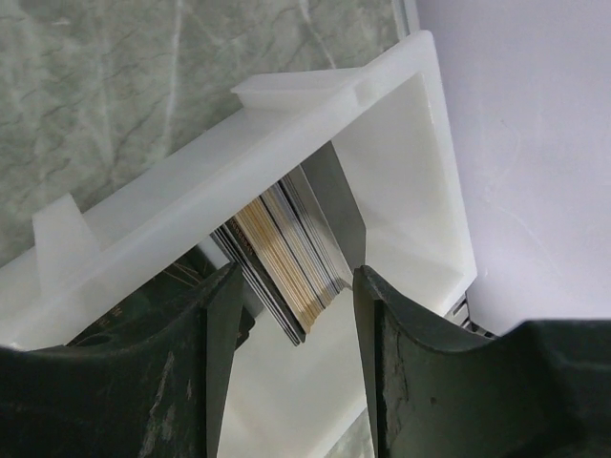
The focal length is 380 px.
How much more depth does the spot at 213,17 have than the spot at 141,407? Roughly is fine.
Answer: About 9 centimetres
Quick check: how far is the spot at 470,88 from the spot at 141,407? Roughly is fine.
Answer: About 28 centimetres
From the camera, how far is the spot at 582,226? Roughly is fine.
Answer: About 27 centimetres
Quick one: depth of the spot at 31,215? Roughly is fine.
Answer: About 13 centimetres
How much distance lies between the spot at 583,201 and the spot at 213,17, point to point? Roughly is fine.
Answer: About 26 centimetres
Report the depth value at the spot at 583,201. Roughly is fine.
Answer: About 26 centimetres
